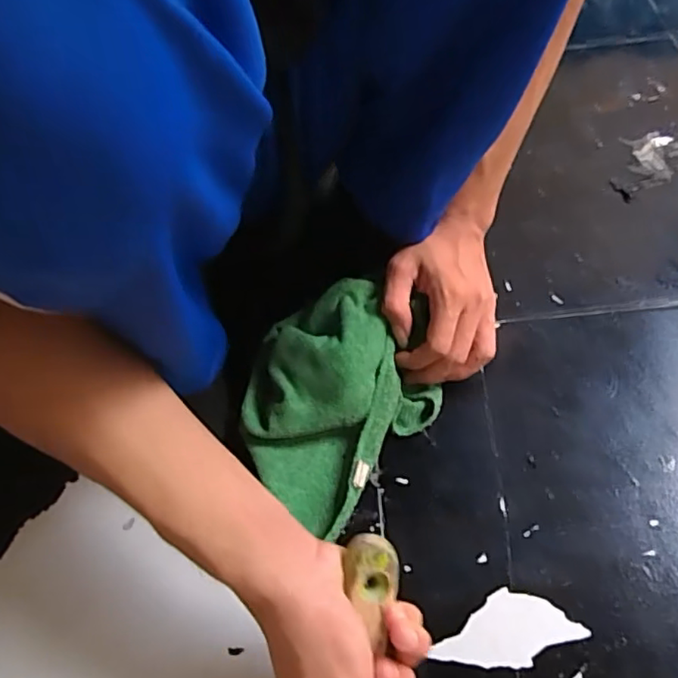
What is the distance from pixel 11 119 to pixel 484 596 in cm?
40.3

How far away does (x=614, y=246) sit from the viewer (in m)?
0.608

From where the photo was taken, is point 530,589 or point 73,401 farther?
point 530,589

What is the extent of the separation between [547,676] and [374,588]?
0.160 meters

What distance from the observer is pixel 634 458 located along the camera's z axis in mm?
471

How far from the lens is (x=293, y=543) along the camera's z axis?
324 mm

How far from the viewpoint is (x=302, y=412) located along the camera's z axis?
487 mm

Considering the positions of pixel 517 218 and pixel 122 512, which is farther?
pixel 517 218

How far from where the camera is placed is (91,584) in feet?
1.484

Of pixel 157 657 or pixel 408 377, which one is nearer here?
pixel 157 657

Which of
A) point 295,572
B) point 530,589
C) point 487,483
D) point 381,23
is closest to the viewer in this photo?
point 295,572

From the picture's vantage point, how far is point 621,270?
0.588 meters

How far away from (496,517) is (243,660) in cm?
21.4

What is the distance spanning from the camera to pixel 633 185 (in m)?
0.649

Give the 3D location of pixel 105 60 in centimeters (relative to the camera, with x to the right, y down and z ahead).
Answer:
(-5.9, -6.9, 16.0)

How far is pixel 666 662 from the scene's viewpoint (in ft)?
1.254

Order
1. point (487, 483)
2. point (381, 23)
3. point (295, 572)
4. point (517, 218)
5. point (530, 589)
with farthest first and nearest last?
point (517, 218), point (487, 483), point (530, 589), point (381, 23), point (295, 572)

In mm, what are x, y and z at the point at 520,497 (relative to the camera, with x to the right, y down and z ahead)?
(143, 126, 459)

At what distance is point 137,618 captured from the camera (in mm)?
438

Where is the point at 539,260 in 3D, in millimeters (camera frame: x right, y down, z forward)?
(197, -74, 591)

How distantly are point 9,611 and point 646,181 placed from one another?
0.716 meters

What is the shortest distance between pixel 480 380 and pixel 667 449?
0.158 meters

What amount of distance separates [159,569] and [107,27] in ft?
1.324
